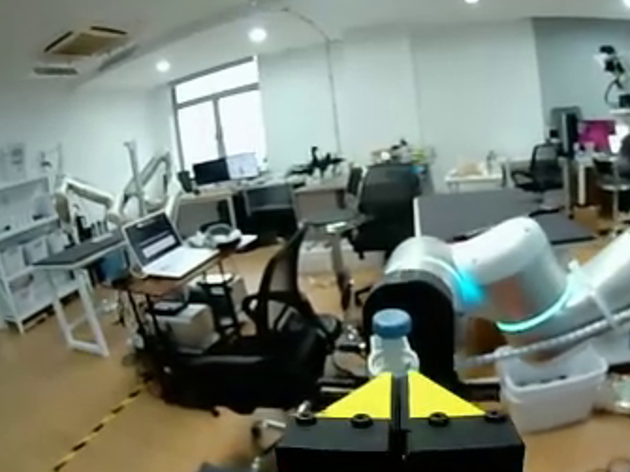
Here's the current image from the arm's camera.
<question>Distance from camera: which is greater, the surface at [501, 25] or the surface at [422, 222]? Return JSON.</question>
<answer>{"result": "surface at [501, 25]"}</answer>
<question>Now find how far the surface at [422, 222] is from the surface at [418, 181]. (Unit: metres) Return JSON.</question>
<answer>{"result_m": 1.38}</answer>
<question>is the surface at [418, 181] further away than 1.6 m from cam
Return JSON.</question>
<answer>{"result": true}</answer>
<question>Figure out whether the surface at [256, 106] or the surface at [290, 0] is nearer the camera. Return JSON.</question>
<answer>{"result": "surface at [290, 0]"}</answer>
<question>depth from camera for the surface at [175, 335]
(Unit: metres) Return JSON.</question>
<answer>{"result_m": 2.40}</answer>
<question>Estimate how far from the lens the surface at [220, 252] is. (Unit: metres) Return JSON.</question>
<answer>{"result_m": 2.02}</answer>
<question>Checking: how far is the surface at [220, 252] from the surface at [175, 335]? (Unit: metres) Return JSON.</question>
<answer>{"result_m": 0.78}</answer>
